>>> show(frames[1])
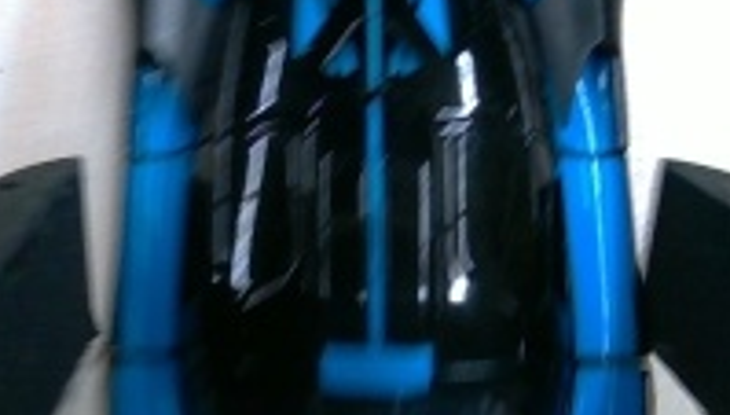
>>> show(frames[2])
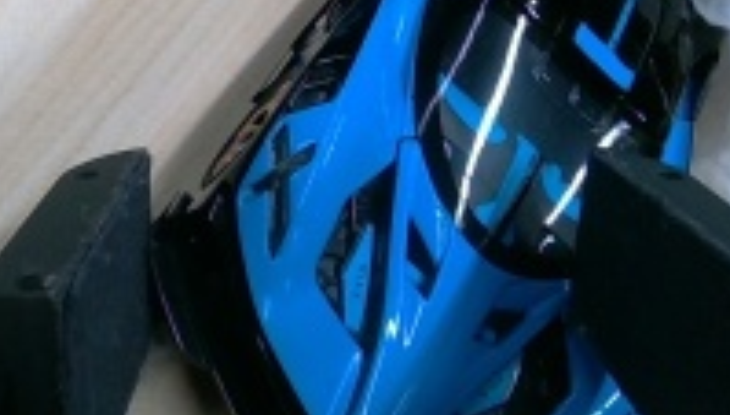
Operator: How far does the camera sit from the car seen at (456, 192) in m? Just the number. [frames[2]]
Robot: 0.090
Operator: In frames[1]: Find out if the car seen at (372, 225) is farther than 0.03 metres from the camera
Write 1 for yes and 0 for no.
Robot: 1
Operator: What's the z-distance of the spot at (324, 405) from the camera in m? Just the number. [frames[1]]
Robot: 0.078
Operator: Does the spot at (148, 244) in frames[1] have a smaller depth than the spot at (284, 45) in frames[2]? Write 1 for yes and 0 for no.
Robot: 1
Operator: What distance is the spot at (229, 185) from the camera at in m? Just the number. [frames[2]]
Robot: 0.089
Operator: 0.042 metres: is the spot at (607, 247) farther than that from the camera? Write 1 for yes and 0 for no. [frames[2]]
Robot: 1
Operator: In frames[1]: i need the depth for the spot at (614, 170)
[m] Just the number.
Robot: 0.088
